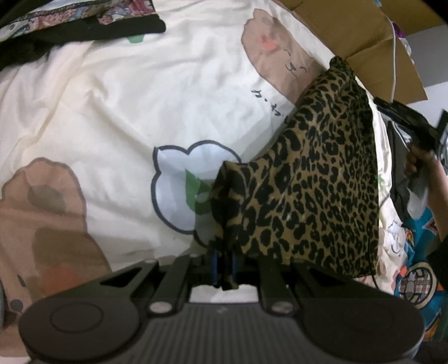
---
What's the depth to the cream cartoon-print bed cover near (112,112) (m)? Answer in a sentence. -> It's roughly 0.134 meters from the lens.
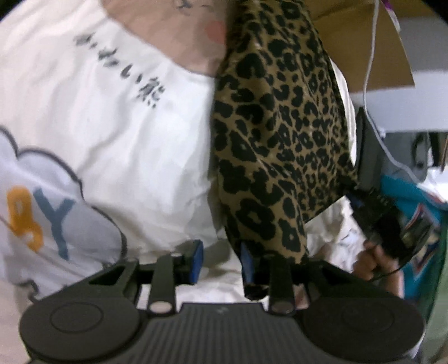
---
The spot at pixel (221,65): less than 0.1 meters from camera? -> no
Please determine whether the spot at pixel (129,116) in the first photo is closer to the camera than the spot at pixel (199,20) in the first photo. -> yes
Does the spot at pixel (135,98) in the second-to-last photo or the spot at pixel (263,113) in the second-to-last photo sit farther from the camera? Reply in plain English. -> The spot at pixel (263,113) in the second-to-last photo, I'd say.
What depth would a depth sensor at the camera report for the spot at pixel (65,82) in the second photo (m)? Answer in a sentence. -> It's about 0.078 meters away.
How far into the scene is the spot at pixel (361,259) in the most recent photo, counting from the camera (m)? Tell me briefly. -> About 0.298 meters.
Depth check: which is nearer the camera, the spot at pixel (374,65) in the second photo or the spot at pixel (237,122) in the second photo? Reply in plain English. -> The spot at pixel (237,122) in the second photo, I think.
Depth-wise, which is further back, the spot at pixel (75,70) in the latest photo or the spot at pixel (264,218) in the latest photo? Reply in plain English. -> Looks like the spot at pixel (264,218) in the latest photo.
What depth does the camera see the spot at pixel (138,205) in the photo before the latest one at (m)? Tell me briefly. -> Close to 0.139 meters.
